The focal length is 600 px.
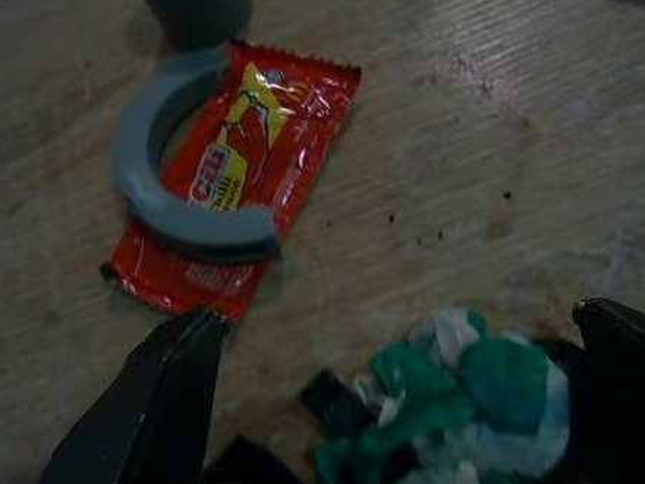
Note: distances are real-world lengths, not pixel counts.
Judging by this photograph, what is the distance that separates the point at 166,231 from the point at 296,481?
62 millimetres

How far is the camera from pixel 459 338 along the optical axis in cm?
10.9

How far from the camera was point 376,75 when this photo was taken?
0.156 metres

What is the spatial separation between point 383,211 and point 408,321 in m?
0.027

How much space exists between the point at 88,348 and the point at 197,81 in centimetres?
7.4

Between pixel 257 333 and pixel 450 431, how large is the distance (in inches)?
2.09

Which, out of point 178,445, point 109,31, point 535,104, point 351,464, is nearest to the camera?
point 178,445

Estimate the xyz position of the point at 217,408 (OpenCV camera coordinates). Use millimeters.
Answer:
(-23, 36, 131)

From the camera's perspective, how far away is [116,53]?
0.186 m

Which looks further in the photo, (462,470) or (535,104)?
(535,104)

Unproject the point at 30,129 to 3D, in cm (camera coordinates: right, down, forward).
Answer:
(-8.7, -3.3, 18.2)

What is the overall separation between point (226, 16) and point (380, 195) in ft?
0.237

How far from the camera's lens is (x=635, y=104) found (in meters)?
0.132

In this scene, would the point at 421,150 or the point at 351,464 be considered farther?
the point at 421,150

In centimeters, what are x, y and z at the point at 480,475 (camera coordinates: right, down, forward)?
(2.6, 3.9, 9.7)

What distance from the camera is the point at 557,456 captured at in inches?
3.73

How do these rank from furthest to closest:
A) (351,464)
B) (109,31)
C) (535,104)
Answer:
(109,31) > (535,104) > (351,464)

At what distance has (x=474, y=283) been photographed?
0.126m

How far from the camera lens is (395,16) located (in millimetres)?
162

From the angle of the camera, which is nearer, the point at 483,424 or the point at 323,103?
the point at 483,424

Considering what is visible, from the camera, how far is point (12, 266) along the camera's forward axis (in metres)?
0.163

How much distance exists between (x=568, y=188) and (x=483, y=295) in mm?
31

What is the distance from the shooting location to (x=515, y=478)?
3.80 inches
